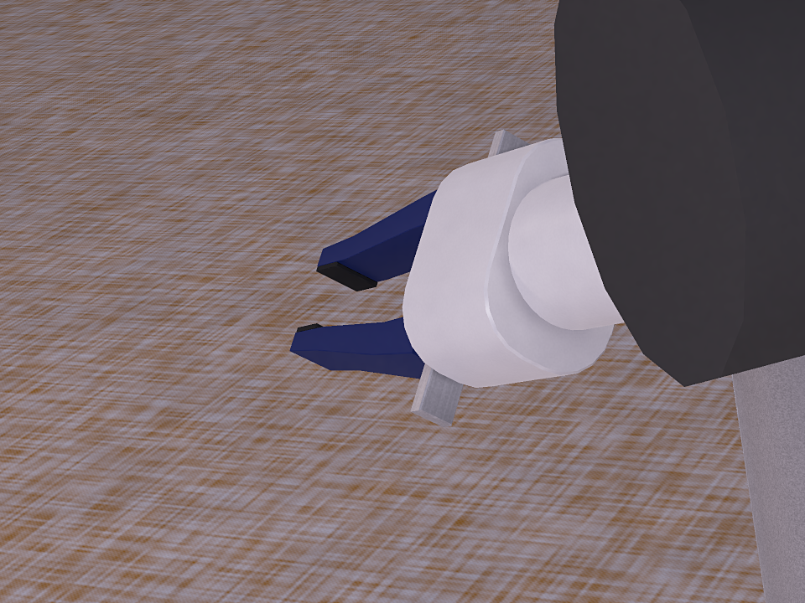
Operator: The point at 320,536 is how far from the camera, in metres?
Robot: 1.3 m.
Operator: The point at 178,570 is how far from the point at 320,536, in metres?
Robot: 0.1 m.
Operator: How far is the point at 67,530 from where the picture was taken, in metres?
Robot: 1.4 m.
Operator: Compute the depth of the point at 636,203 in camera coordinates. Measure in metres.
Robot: 0.4 m.
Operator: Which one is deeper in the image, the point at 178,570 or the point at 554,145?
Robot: The point at 178,570.
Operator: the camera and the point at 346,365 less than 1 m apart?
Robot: Yes.
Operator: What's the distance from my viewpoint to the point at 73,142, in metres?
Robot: 2.3 m.
